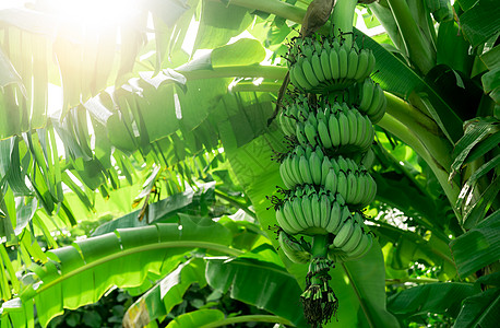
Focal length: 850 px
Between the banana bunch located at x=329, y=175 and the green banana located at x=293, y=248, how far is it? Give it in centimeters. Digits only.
26
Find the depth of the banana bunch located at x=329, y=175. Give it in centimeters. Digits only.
257
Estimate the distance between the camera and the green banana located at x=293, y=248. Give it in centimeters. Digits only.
264
